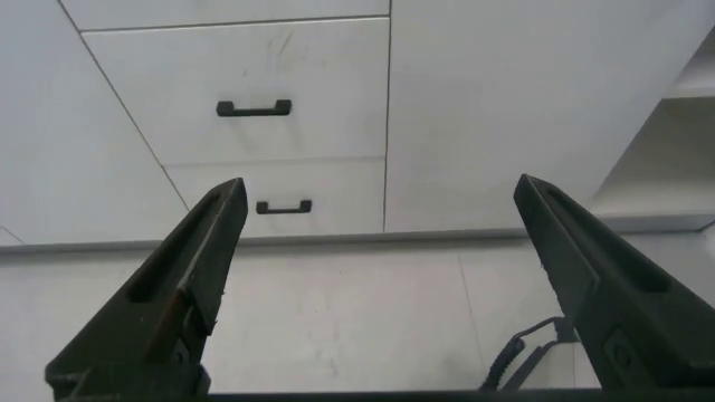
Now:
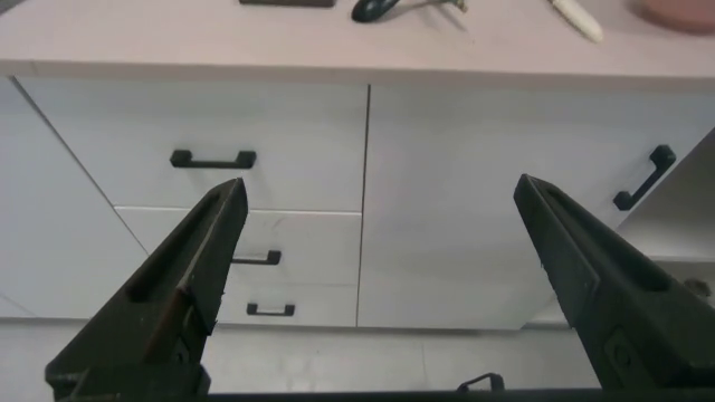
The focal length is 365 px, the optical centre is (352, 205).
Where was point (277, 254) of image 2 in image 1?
[287, 100]
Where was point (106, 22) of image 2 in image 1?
out of view
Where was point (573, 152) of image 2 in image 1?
out of view
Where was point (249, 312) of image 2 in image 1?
[258, 211]
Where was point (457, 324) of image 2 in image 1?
[500, 224]
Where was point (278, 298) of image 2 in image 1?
[291, 189]
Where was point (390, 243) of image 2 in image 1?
[425, 74]
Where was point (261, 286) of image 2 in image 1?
[270, 167]
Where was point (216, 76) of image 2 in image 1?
out of view
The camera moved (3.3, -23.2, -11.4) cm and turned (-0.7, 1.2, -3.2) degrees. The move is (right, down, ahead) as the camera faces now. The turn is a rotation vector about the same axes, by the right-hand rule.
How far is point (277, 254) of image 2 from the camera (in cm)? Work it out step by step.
Match in image 1: (287, 100)
Lens distortion: small
With the camera's turn undone = (287, 100) rotated by (0.7, -1.2, 3.2) degrees = (285, 91)
Parallax in y = 91 - 254 = -163 px
Pixels from centre = 91 - 205 = -114 px
Depth = (focal length · move down - pixels from centre · move ahead) / parallax = (365 · (-23.2) - (-114) · (-11.4)) / (-163) = (-8468 - 1299.6) / (-163) = -9767.6 / (-163) = 59.9 cm
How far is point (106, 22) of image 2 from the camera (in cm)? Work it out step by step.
Match in image 1: out of view, so can't triangulate
Estimated depth ≈ 37.0 cm
